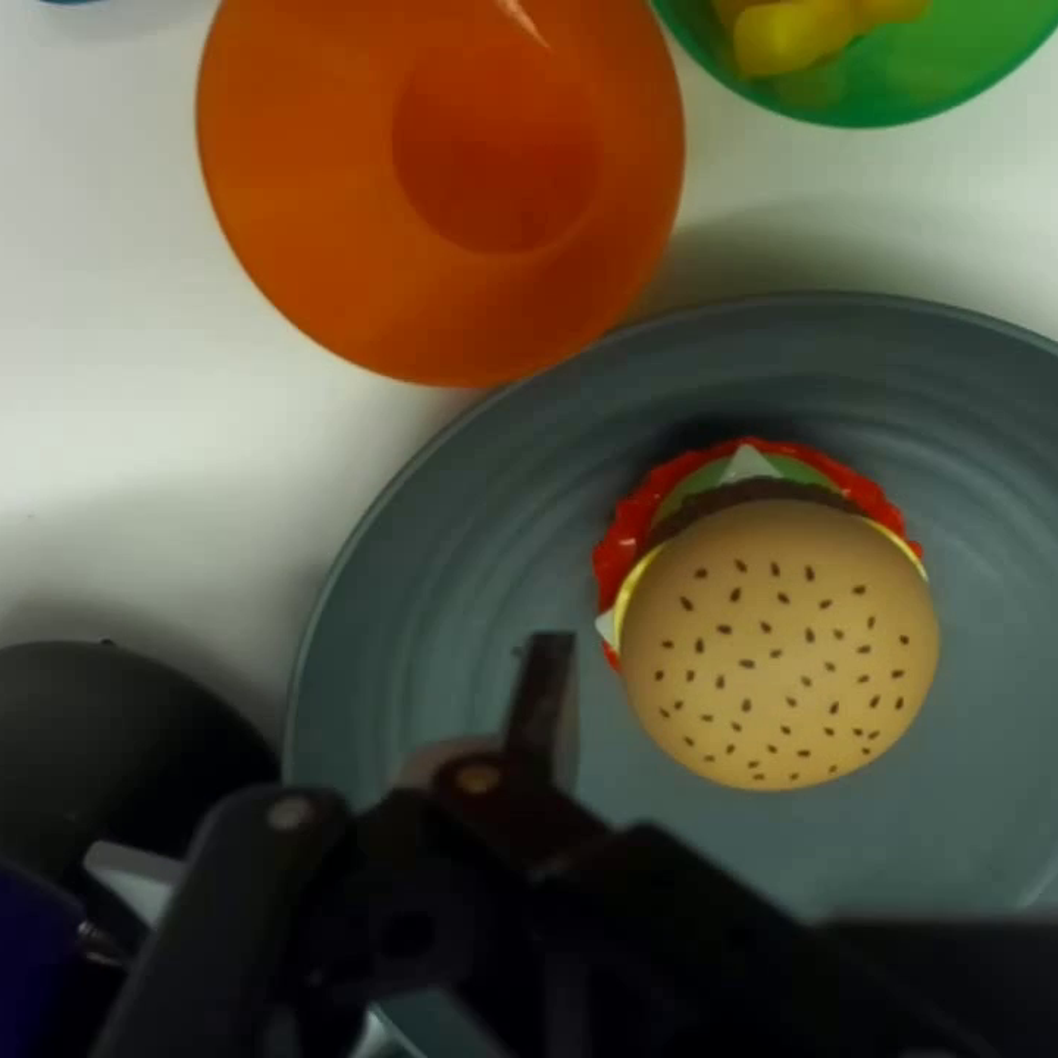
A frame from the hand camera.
<question>Hey, how would you shift the toy hamburger @ <764, 592> so it ends up where the orange cup @ <445, 134> is? Use the camera's left/right, up/down and forward/back.</question>
<answer>69 millimeters to the left, 102 millimeters up, 31 millimeters forward</answer>
<question>Does the toy hamburger span more than 50 millimeters in width?</question>
<answer>yep</answer>
